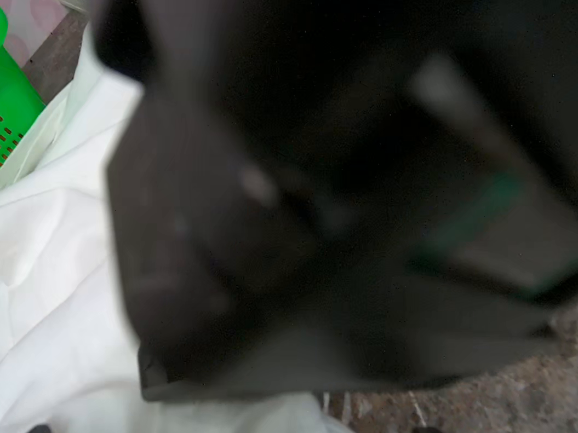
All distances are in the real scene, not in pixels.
Based on this photo, what's the distance between point (573, 329) and point (39, 33)? No need to be exact. Write numbers in words. Answer: Fifty-nine centimetres.
Say the depth of point (51, 155). No need to be exact. Write numbers in words. Answer: Twenty-seven centimetres.
How far from the camera would you say point (32, 12) is? No need to be exact. Write numbers in words. Answer: Forty-four centimetres.
